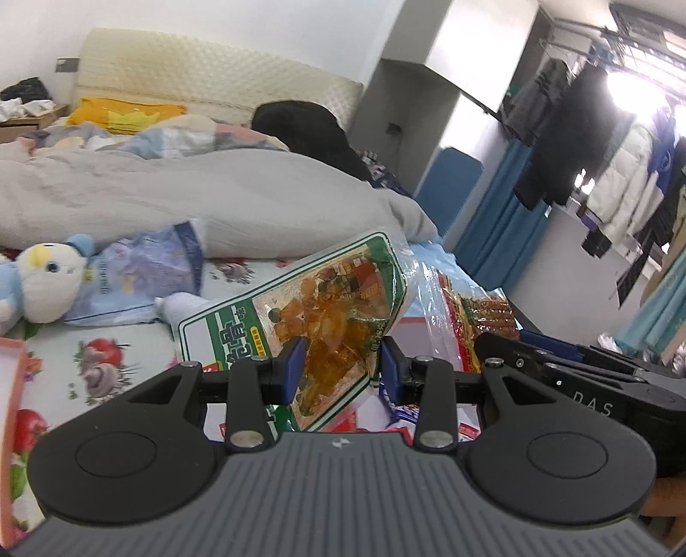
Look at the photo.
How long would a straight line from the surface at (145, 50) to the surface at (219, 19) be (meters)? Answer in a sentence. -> The direct distance between the surface at (145, 50) and the surface at (219, 19) works out to 0.47 m.
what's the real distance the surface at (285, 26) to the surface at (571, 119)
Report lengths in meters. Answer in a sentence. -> The surface at (285, 26) and the surface at (571, 119) sit about 1.67 m from each other.
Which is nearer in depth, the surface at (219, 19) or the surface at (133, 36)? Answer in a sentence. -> Of the surface at (219, 19) and the surface at (133, 36), the one in front from the camera's view is the surface at (133, 36).
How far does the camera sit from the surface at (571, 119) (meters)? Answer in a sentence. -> Judging by eye, the surface at (571, 119) is 1.05 m from the camera.
